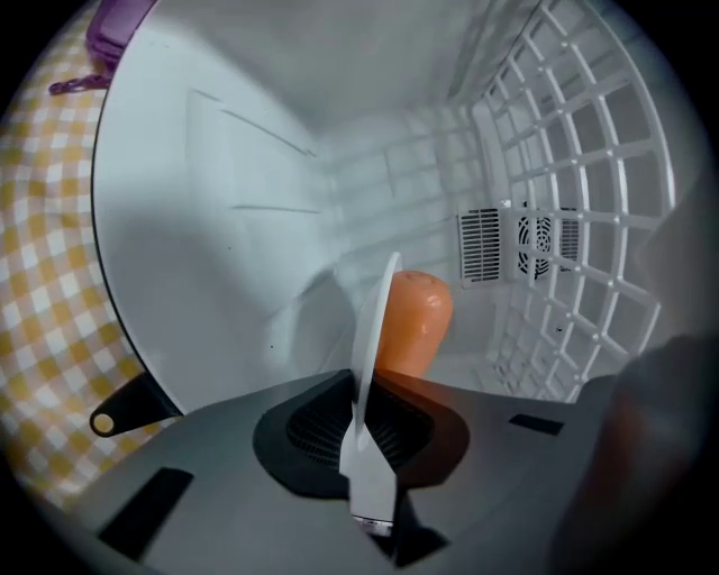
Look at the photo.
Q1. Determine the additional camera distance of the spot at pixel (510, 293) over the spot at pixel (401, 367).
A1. 5.9cm

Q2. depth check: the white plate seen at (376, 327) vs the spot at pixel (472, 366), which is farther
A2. the spot at pixel (472, 366)

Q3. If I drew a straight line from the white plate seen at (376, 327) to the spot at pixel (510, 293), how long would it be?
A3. 18.3cm

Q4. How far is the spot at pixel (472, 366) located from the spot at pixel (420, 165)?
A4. 25.0cm

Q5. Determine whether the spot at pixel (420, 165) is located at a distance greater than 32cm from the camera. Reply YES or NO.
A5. NO

